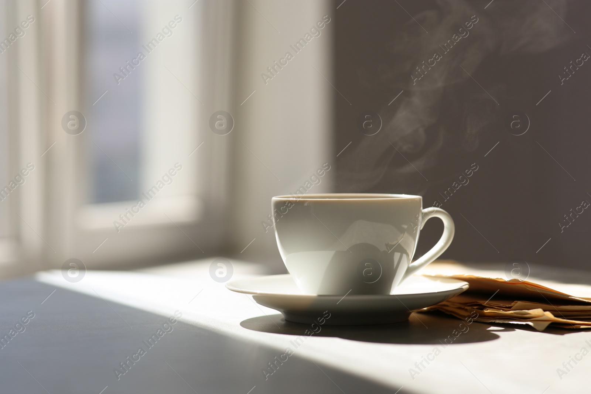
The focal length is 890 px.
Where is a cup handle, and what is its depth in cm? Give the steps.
Location: (440, 243)
Opposite edges: (403, 280), (446, 212)
Apparent span = √((446 − 403)² + (280 − 212)²) = 80 px
Real span ≈ 5.2 cm
Depth = focal length × real span / apparent span = 890 × 5.2 / 80 = 57.9 cm
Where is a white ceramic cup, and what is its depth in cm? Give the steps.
Location: (353, 241)
Opposite edges: (278, 243), (452, 237)
Apparent span = √((452 − 278)² + (243 − 237)²) = 174 px
Real span ≈ 10.6 cm
Depth = focal length × real span / apparent span = 890 × 10.6 / 174 = 54.2 cm
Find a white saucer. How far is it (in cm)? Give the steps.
Location: (348, 304)
Opposite edges: (226, 286), (465, 289)
Apparent span = √((465 − 226)² + (289 − 286)²) = 239 px
Real span ≈ 14.3 cm
Depth = focal length × real span / apparent span = 890 × 14.3 / 239 = 53.3 cm
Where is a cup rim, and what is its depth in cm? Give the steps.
Location: (351, 198)
Opposite edges: (272, 199), (422, 197)
Apparent span = √((422 − 272)² + (199 − 197)²) = 150 px
Real span ≈ 9.9 cm
Depth = focal length × real span / apparent span = 890 × 9.9 / 150 = 58.7 cm
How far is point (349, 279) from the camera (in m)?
0.547
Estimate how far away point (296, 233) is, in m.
0.552
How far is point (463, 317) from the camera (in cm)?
56.0
